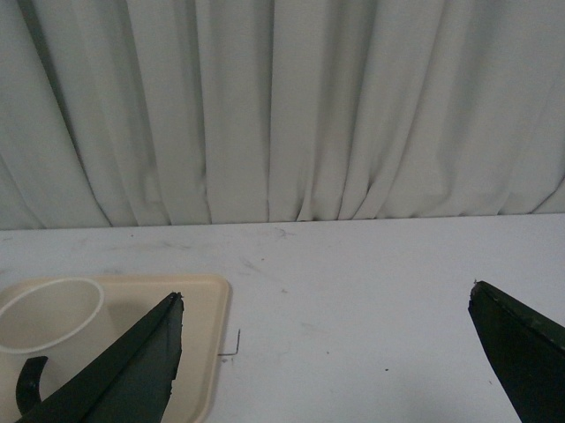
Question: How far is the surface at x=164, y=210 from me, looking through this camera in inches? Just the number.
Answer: 23.2

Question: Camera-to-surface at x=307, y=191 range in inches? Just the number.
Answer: 22.1

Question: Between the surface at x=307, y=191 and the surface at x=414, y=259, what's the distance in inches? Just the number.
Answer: 7.6

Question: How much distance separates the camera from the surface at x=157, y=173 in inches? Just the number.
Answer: 21.3

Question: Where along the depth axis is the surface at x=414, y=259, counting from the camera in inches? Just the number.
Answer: 20.7

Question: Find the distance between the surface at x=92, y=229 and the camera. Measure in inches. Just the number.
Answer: 23.9

